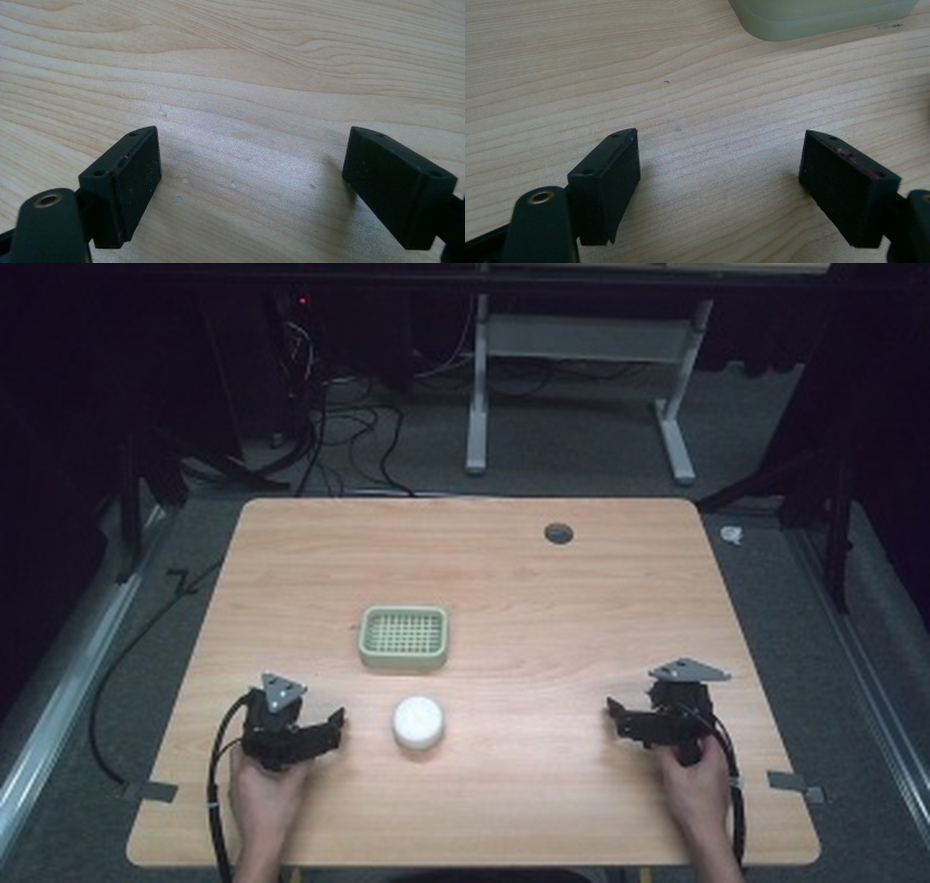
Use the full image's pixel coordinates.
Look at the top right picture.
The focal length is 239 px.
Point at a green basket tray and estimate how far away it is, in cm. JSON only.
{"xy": [821, 16], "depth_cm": 13.7}
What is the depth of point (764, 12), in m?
0.134
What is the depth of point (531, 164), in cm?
10.7
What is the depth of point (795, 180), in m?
0.104
